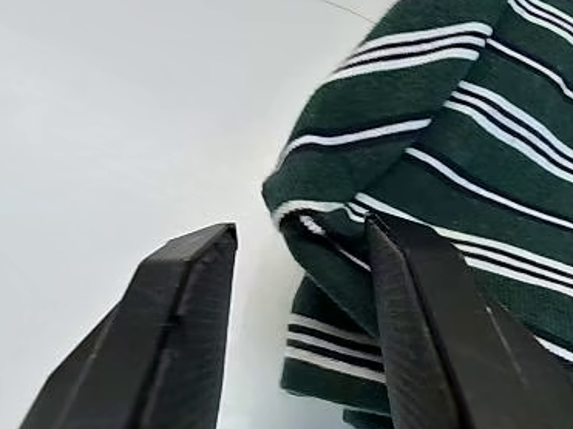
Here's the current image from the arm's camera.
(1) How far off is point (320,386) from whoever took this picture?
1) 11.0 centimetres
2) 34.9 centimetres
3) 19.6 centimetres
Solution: 1
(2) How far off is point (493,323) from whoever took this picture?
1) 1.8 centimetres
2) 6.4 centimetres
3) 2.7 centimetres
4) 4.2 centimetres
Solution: 2
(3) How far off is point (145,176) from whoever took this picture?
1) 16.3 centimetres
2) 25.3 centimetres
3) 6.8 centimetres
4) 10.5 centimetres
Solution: 1
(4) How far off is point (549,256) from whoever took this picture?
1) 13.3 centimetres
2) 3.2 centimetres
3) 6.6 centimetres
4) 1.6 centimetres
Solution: 1
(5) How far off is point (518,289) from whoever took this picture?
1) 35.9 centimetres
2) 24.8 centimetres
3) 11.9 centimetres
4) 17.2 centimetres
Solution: 3
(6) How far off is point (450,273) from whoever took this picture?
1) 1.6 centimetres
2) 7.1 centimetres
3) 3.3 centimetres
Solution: 2
